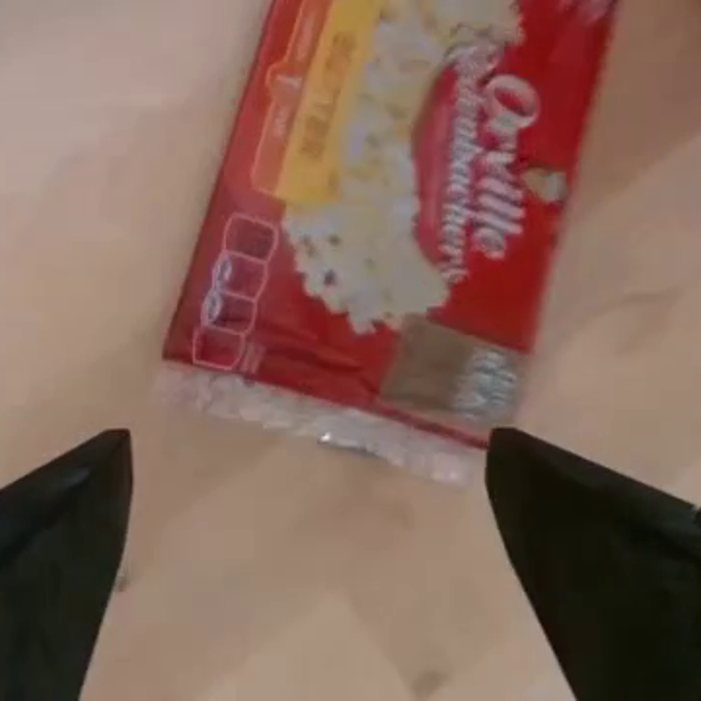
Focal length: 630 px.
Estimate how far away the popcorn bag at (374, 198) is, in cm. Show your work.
Physical size ≈ 10.0 cm
Edge pixels: (225, 158), (554, 247)
Apparent size = sqrt((554 - 225)^2 + (247 - 158)^2) = 341 px
Distance from the camera = focal length * physical size / apparent size = 630 * 10.0 / 341 = 18.5 cm
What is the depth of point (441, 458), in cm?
18.4
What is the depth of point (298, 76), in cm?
16.7
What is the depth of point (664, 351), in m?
0.210
